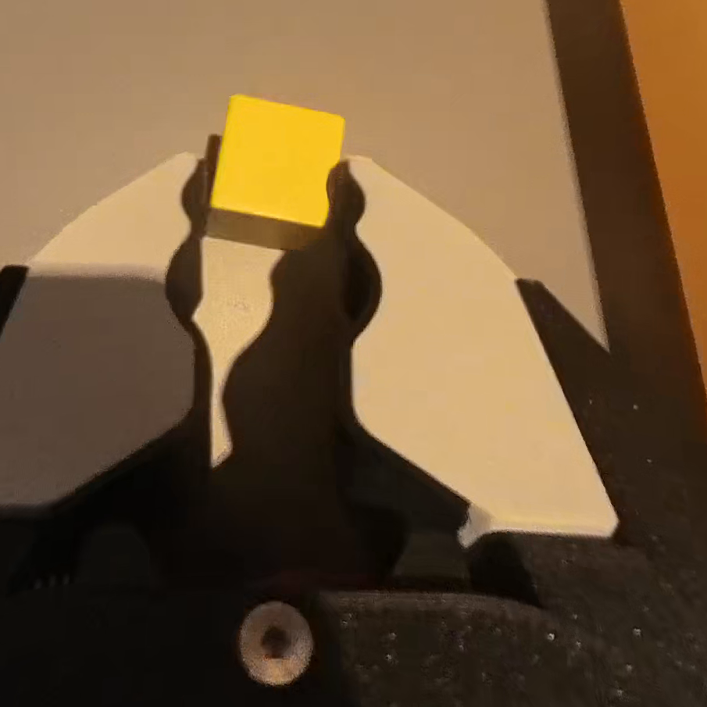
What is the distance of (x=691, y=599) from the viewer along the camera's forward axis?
0.218 ft

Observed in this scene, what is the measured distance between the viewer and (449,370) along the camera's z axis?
0.266 feet

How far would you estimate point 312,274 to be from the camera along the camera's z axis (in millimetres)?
150

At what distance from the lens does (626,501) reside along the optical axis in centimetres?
7.2

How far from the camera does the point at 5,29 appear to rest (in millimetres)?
128

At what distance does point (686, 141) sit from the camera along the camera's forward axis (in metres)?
0.16

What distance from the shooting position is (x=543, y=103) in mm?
168
